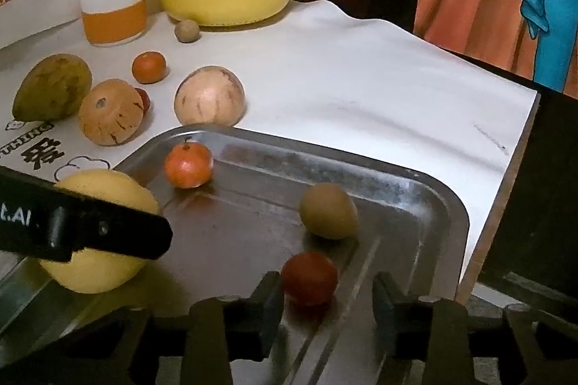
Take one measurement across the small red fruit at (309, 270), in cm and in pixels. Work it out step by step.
Actual span ≈ 2.3 cm
Endpoints: (309, 251), (309, 307)
Apparent span = 307 - 251 = 56 px
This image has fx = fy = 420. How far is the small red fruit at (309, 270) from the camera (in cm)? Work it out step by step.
Distance from the camera = focal length × actual span / apparent span = 420 × 2.3 / 56 = 17.2 cm
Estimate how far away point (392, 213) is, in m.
0.229
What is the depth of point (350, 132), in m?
0.302
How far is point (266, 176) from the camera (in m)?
0.253
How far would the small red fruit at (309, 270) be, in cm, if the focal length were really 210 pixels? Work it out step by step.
Distance from the camera = focal length × actual span / apparent span = 210 × 2.3 / 56 = 8.6 cm
